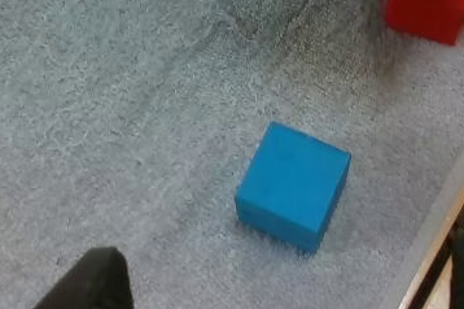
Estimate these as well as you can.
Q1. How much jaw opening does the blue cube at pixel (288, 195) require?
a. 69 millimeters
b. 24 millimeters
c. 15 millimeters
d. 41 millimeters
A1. d.

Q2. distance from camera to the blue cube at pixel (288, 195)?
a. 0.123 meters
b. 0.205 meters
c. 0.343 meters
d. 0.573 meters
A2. c.

